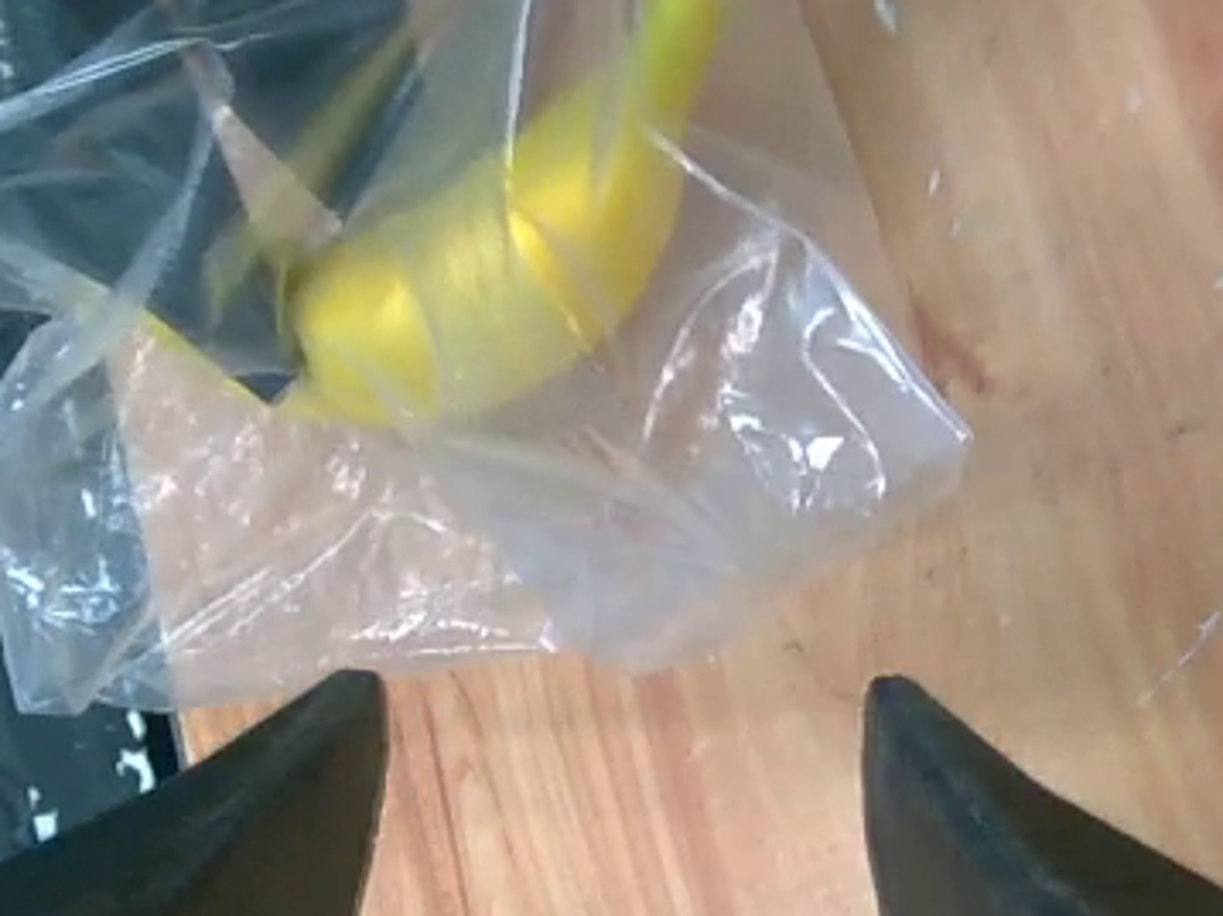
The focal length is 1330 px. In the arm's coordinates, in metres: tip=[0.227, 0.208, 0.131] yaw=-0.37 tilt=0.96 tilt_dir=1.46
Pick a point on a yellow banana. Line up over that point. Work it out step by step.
Yellow banana: at (469, 295)
Going straight down, the gripper lands at: (867, 661)
Error right in the picture ≈ -0.045 m
Error up in the picture ≈ 0.060 m
Picture right, in the arm's axes = (cos(yaw), sin(yaw)) = (cos(-0.37), sin(-0.37)) = (0.932, -0.362)
Picture up, in the arm's axes = (-sin(yaw), cos(yaw)) = (0.362, 0.932)
Move = error right * picture right + error up * picture up = -0.045 * (0.932, -0.362) + 0.060 * (0.362, 0.932) = (-0.020, 0.072) m
Target = tip + move = (0.227, 0.208) + (-0.020, 0.072) = (0.207, 0.280) m
Length of the move = sqrt((-0.020)^2 + 0.072^2) = 0.075 m
Lined up already (within 0.02 m)? 0.075 >= 0.02, so no
